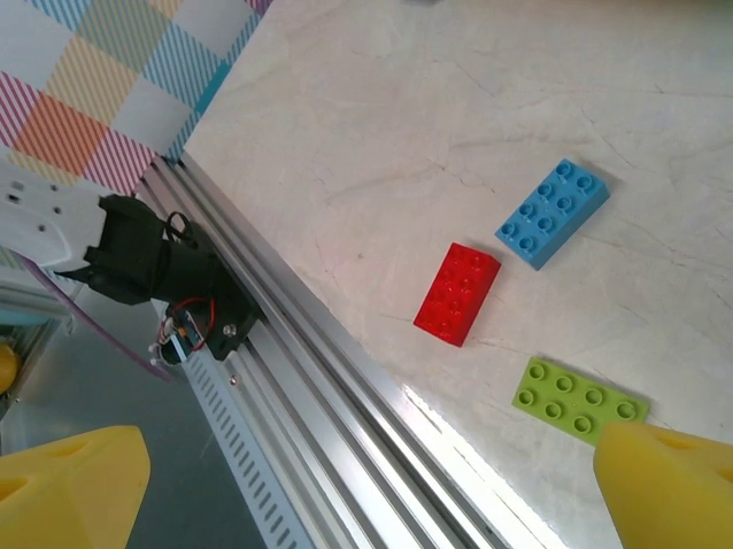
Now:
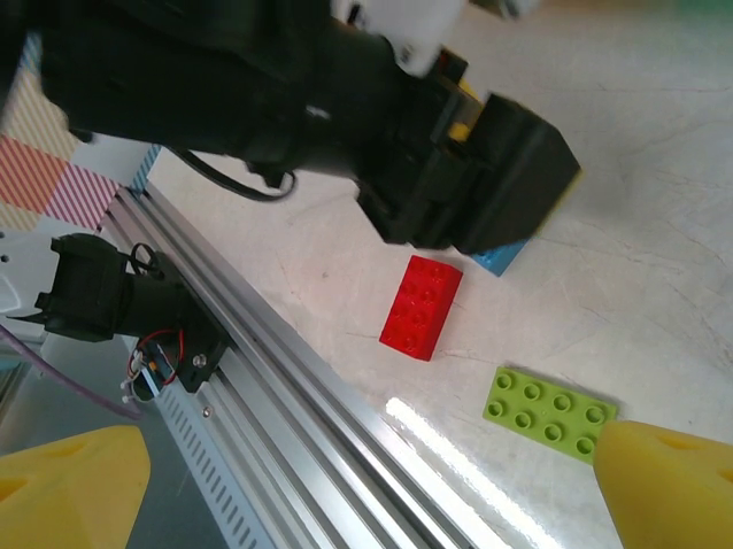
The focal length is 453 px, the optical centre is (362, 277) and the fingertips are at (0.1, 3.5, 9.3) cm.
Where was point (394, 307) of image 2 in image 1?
[431, 292]
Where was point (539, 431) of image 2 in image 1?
[569, 422]
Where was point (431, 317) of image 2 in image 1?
[466, 305]
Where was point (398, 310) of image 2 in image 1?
[434, 295]
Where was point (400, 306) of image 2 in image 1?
[437, 291]
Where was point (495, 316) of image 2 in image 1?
[531, 308]
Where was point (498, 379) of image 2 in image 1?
[530, 369]
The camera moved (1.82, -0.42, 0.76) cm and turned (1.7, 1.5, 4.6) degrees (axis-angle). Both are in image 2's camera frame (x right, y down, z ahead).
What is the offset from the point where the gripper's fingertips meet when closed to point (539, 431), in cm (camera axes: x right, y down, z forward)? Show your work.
In image 1: (569, 422)
Lens distortion: small
Corrected for the turn = (569, 422) rotated by (-1.7, -1.5, -4.6) degrees = (568, 418)
Parallax in x = 568 - 539 = 29 px
Pixels from centre = 568 - 362 = 206 px
Depth = (focal length * move right - pixels from centre * move ahead) / parallax = (453 * 1.82 - 206 * 0.76) / 29 = (824.46 - 156.56) / 29 = 667.9 / 29 = 23.0 cm
Right of the camera = (x - centre x) * depth / focal length = (539 - 362) * 23.0 / 453 = 9.0 cm
Down from the camera = (y - centre y) * depth / focal length = (431 - 277) * 23.0 / 453 = 7.8 cm
Offset = (right, down, depth) - fingertips = (9.0, 7.8, 23.0) - (0.1, 3.5, 9.3) = (8.9, 4.3, 13.7) cm
Between the fingers? no
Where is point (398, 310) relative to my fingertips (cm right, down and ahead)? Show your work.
In image 1: (434, 295)
Lens distortion: small
Corrected for the turn = (434, 295) rotated by (-1.7, -1.5, -4.6) degrees = (424, 303)
Parallax in x = 424 - 398 = 26 px
Pixels from centre = 424 - 362 = 62 px
Depth = (focal length * move right - pixels from centre * move ahead) / parallax = (453 * 1.82 - 62 * 0.76) / 26 = (824.46 - 47.12) / 26 = 777.34 / 26 = 29.9 cm
Right of the camera = (x - centre x) * depth / focal length = (398 - 362) * 29.9 / 453 = 2.4 cm
Down from the camera = (y - centre y) * depth / focal length = (310 - 277) * 29.9 / 453 = 2.2 cm
Offset = (right, down, depth) - fingertips = (2.4, 2.2, 29.9) - (0.1, 3.5, 9.3) = (2.3, -1.3, 20.6) cm
Between the fingers? no
